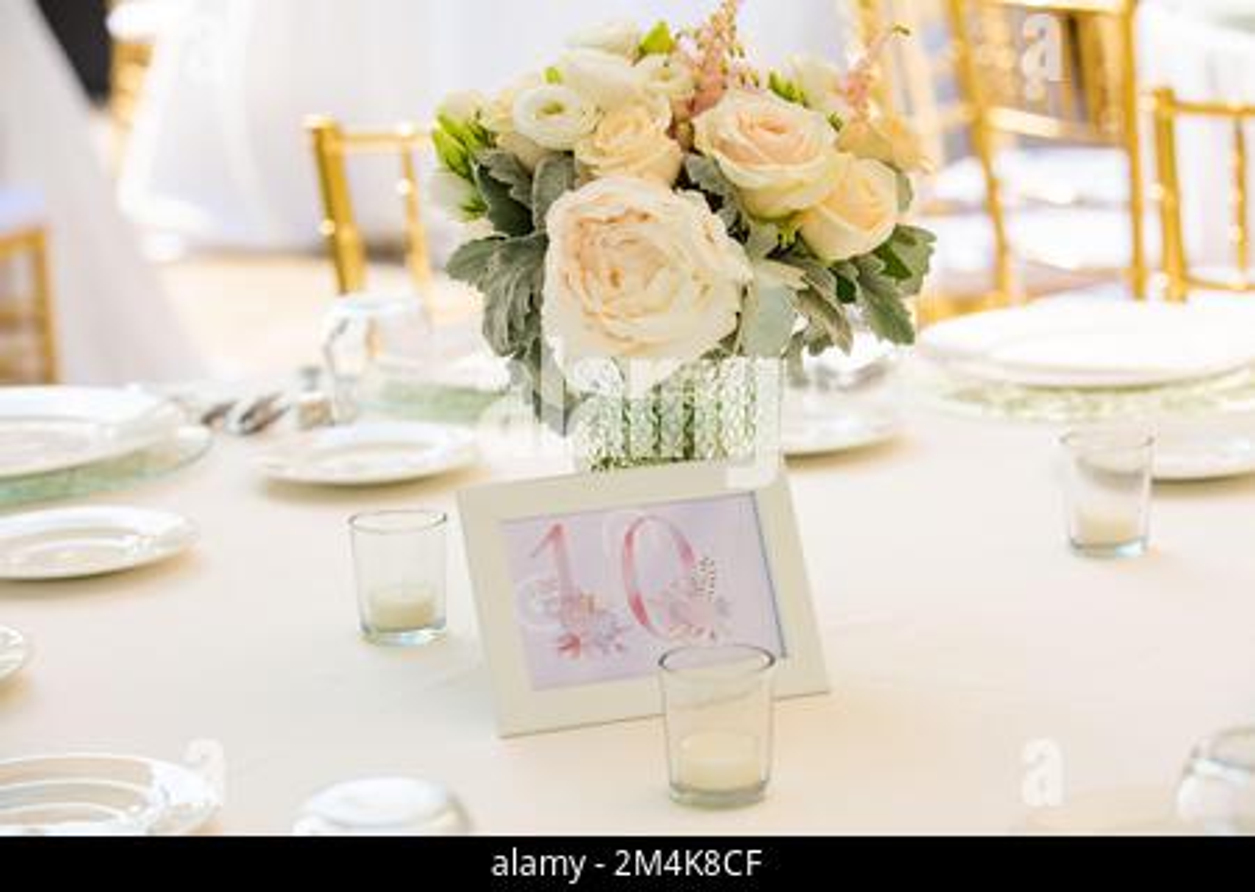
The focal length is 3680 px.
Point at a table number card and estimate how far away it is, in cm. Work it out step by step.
Position in the image: (631, 586)
Edges: (478, 606), (801, 567)
Apparent span = √((801 - 478)² + (606 - 567)²) = 325 px
Physical span ≈ 17.4 cm
Distance from the camera = focal length × physical span / apparent span = 3680 × 17.4 / 325 = 197.0 cm
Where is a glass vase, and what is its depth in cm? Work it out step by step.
Position in the image: (681, 416)
Edges: (573, 436), (779, 400)
Apparent span = √((779 - 573)² + (436 - 400)²) = 209 px
Physical span ≈ 11.4 cm
Distance from the camera = focal length × physical span / apparent span = 3680 × 11.4 / 209 = 200.7 cm
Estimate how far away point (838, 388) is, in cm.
262.6
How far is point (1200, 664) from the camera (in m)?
1.99
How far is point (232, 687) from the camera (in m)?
2.02
